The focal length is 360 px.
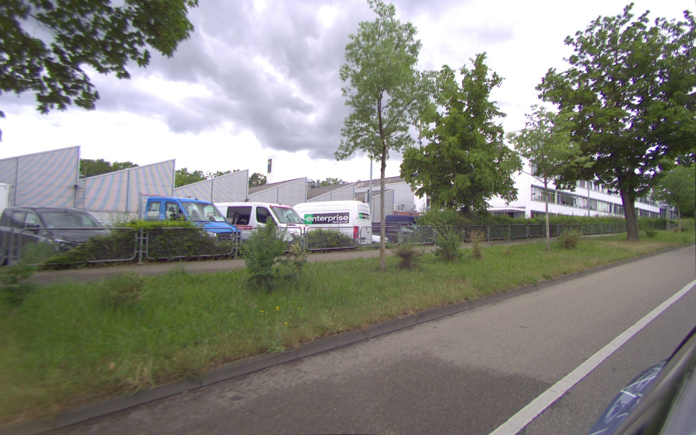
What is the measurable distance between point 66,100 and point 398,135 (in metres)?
5.80

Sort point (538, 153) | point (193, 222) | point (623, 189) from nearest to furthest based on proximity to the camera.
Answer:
point (193, 222) → point (538, 153) → point (623, 189)

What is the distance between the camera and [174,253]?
985 centimetres

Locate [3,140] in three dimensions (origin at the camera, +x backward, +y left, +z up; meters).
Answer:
(-5.82, 5.50, 1.13)

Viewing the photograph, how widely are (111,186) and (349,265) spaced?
3937 cm

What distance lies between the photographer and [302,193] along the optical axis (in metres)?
52.3

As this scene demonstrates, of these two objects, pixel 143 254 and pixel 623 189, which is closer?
pixel 143 254

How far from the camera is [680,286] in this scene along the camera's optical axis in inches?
315

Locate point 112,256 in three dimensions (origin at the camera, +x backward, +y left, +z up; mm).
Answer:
(-9042, 5787, -1038)

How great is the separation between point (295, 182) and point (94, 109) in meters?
47.0

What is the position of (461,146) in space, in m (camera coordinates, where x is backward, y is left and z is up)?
(-21.24, -6.98, 3.81)

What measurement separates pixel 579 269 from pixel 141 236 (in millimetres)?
11405

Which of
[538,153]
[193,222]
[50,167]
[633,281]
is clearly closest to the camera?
[633,281]

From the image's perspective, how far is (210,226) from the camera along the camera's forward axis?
12279 mm

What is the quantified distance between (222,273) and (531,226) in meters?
22.1

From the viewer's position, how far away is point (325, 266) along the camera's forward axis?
801 centimetres

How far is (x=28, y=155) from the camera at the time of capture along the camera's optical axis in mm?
34334

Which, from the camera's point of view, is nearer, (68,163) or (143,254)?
(143,254)

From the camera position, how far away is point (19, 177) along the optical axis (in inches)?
1338

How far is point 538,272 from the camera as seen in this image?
8.42 meters

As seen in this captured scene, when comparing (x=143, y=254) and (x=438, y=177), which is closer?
(x=143, y=254)

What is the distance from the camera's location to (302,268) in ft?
24.1

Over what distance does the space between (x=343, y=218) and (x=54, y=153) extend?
3433 centimetres
